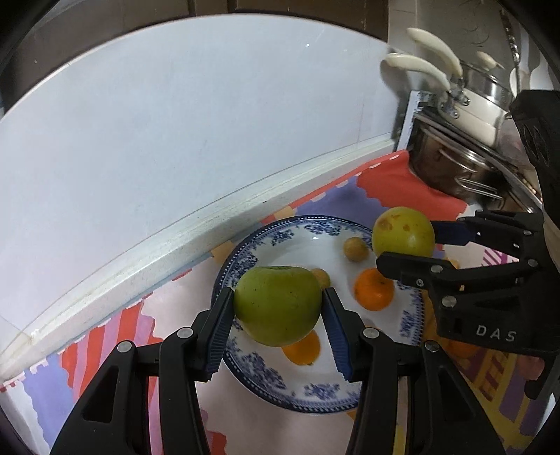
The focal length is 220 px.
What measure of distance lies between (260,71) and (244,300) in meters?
0.19

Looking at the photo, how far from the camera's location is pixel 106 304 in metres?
0.18

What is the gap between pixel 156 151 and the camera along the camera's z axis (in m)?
0.15

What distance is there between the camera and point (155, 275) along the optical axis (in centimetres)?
20.5

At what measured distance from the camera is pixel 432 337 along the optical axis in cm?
16.9

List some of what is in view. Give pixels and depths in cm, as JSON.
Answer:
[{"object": "blue-patterned plate", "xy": [277, 380], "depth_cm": 15.2}, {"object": "orange", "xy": [373, 289], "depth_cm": 18.0}, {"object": "coloured mat", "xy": [403, 182], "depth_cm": 33.6}, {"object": "yellow-green fruit", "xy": [403, 232], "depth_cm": 12.4}, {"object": "green apple", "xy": [277, 310], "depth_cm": 9.9}]

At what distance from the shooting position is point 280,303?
100 millimetres

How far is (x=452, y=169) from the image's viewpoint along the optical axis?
0.27m

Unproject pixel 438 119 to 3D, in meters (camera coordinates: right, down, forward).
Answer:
(0.295, -0.216, 0.267)

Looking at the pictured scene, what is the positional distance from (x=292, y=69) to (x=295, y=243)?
195 mm

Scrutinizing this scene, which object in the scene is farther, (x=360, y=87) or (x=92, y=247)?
(x=360, y=87)

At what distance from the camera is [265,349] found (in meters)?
0.17

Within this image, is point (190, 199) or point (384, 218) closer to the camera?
point (384, 218)

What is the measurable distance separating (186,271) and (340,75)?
0.30m

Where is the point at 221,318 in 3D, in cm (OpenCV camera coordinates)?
(-2.5, 3.6, 8.9)

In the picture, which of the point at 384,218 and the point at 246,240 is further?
the point at 246,240

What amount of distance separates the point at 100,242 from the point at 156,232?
6.2cm

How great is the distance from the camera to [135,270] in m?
0.19
